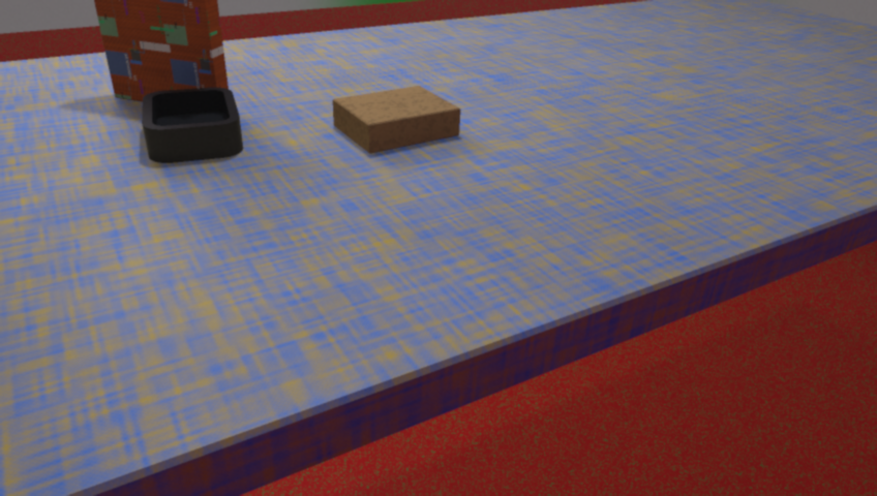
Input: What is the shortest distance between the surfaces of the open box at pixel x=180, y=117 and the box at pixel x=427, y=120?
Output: About 2.6 inches.
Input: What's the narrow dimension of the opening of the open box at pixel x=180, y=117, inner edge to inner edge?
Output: About 1.8 inches.
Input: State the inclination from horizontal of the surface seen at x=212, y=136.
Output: About 90°.
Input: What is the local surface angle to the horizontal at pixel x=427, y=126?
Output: About 90°.
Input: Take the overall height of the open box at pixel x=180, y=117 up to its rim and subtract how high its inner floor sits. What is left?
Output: About 0.6 inches.
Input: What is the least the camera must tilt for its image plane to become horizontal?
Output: About 59°.
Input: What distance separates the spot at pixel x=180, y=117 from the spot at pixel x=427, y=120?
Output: About 6.8 inches.
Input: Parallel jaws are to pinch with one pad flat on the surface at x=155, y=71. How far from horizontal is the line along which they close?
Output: About 0°.
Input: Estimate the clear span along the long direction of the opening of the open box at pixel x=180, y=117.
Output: About 2.5 inches.
